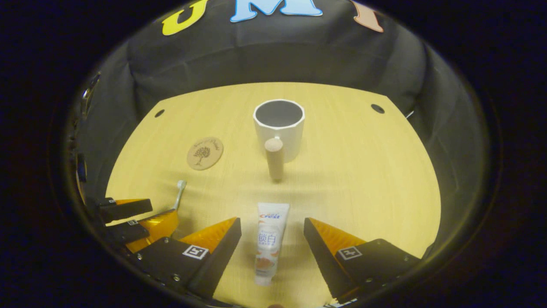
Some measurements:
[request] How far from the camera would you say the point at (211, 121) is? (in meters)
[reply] 0.335 meters.
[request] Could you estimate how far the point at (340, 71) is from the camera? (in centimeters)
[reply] I'd estimate 40.8 centimeters.
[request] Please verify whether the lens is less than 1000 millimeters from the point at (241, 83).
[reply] yes
